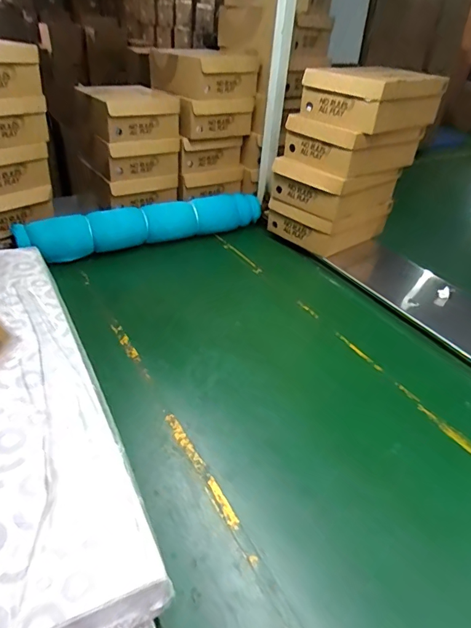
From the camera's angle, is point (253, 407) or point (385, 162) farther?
point (385, 162)

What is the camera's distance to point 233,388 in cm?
90.1

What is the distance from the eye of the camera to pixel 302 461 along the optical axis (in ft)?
2.46

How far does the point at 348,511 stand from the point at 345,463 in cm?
8.6

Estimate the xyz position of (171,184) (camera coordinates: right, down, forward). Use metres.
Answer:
(-0.217, -0.442, 1.524)

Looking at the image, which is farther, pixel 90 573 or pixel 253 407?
pixel 253 407

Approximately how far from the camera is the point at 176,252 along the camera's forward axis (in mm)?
1358

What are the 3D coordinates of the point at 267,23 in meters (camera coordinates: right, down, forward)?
(0.104, -0.951, 1.462)

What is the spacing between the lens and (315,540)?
64.9 cm

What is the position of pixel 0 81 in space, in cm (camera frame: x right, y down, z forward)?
(-61.9, -61.4, 117.8)

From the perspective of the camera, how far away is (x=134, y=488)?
0.60 meters

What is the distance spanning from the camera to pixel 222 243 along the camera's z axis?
1411 mm

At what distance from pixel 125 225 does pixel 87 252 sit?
0.14m

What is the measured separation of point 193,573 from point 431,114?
1.27 meters

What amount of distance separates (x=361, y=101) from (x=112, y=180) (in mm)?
772

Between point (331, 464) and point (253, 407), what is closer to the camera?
point (331, 464)

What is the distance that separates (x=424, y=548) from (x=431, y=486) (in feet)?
0.37

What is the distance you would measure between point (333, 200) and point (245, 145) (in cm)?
50.5

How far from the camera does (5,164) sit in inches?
48.79

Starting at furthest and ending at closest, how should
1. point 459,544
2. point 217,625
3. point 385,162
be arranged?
point 385,162, point 459,544, point 217,625

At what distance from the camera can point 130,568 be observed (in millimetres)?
507

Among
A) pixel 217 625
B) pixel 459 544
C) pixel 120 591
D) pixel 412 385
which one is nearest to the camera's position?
pixel 120 591

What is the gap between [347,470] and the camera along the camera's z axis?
75.0 cm
